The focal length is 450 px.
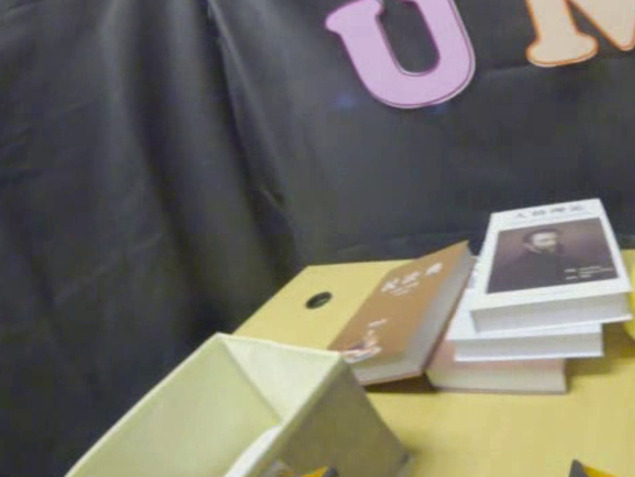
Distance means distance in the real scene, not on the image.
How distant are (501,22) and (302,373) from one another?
2.409 ft

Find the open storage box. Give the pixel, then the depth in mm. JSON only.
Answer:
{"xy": [227, 440], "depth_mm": 455}

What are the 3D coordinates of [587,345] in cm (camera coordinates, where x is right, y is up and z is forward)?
(25.4, -11.3, 35.8)

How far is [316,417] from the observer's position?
0.315 m

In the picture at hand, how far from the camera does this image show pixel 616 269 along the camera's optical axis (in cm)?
36.9

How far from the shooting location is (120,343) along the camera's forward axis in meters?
0.929

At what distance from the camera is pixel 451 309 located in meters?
0.541

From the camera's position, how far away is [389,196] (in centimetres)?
102.5

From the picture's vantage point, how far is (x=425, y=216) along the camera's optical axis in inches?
39.01

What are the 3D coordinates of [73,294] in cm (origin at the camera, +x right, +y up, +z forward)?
(-55.0, -10.7, 87.6)

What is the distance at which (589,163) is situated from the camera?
69.2 centimetres

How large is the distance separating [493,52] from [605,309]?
60.0cm

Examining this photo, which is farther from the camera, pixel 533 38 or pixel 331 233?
pixel 331 233

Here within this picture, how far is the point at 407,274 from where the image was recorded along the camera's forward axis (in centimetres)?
69.2

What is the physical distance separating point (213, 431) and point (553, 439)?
359mm

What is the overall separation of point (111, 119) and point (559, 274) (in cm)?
100.4

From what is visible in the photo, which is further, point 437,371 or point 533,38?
point 533,38

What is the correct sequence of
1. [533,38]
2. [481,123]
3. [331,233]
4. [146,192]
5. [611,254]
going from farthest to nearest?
[331,233] > [146,192] > [481,123] > [533,38] > [611,254]
